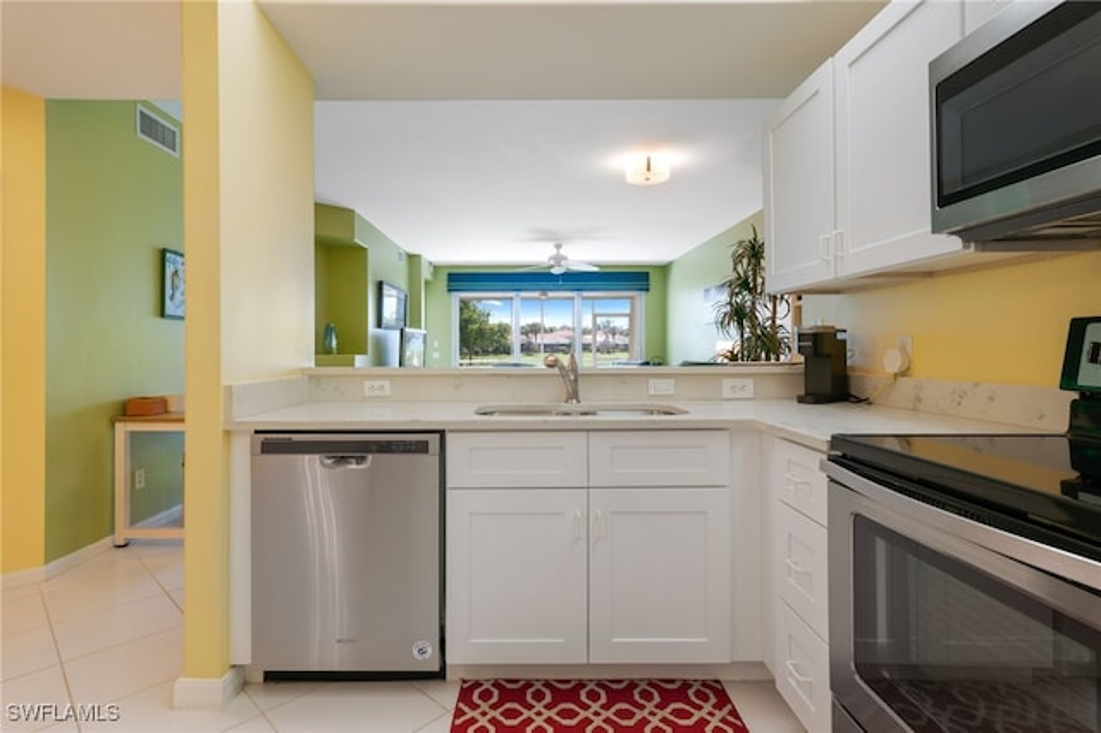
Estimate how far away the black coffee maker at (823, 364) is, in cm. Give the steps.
Opposite edges: (822, 325), (824, 403)
True span: about 29.7 cm
Apparent span = sqrt((824 - 822)^2 + (403 - 325)^2) = 78 px
Focal length: about 560 px
Distance from the camera = focal length * true span / apparent span = 560 * 29.7 / 78 = 213.2 cm
